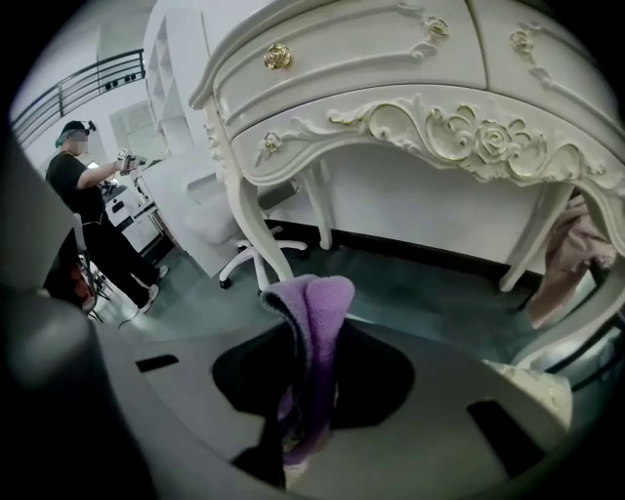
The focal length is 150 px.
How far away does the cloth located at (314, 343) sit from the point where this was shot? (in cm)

I'd say 9.2 cm.

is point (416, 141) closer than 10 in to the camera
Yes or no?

yes

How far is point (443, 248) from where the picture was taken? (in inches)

It's roughly 20.8 in from the lens.

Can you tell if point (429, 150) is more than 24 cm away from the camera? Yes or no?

no

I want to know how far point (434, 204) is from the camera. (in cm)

45.9 cm, roughly.

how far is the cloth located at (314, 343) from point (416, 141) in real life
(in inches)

Best guess: 7.7 in.

